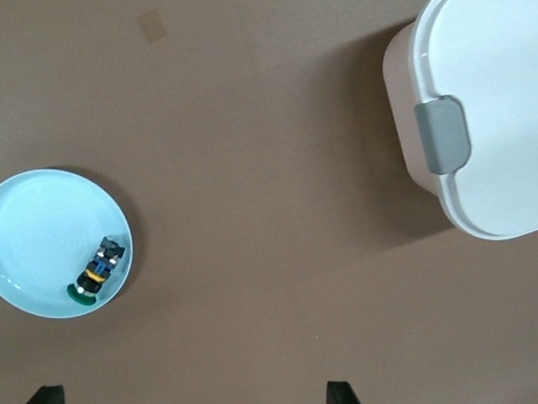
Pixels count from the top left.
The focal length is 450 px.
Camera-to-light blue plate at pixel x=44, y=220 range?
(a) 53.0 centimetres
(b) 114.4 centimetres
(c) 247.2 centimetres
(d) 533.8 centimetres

(a)

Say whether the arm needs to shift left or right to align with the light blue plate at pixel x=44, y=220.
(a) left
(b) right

(a)

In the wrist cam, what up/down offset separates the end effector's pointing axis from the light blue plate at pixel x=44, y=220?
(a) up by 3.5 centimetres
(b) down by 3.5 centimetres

(a)

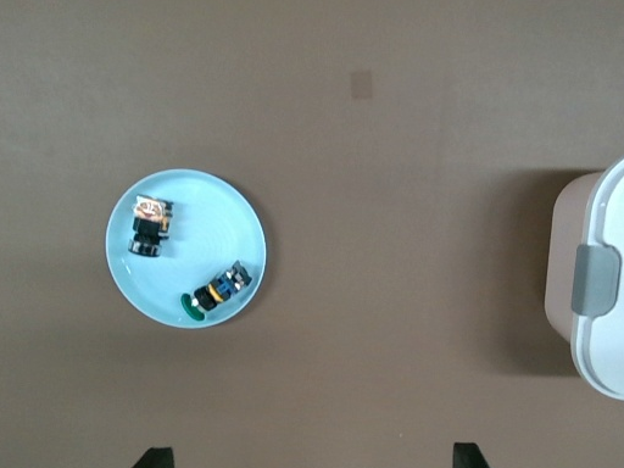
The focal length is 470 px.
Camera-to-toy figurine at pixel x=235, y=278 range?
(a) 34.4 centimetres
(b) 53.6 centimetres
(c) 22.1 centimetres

(b)

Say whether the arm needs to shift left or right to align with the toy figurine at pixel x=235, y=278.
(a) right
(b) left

(b)

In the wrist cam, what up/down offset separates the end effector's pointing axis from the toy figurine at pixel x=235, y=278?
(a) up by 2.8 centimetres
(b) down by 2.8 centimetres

(a)

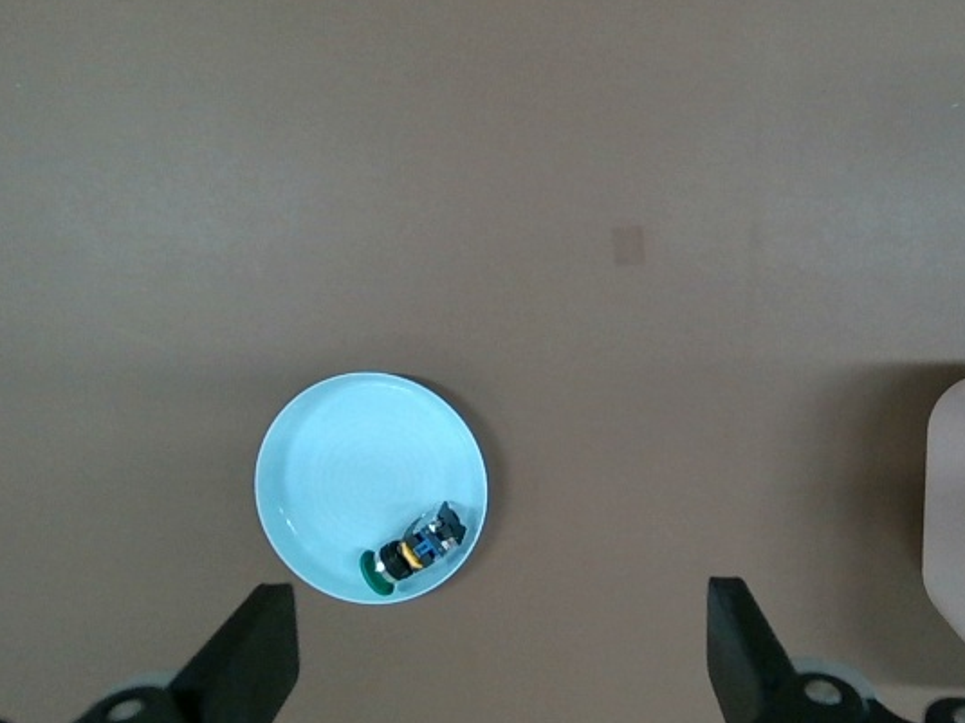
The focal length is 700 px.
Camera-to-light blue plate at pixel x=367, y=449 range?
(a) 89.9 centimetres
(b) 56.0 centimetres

(b)

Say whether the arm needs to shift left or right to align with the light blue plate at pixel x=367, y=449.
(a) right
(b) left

(b)

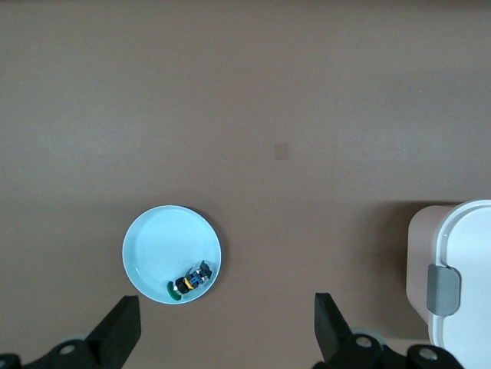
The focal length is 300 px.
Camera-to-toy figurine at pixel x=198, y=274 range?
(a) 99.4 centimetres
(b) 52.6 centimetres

(b)

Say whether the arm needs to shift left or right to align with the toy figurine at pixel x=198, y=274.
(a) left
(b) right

(a)

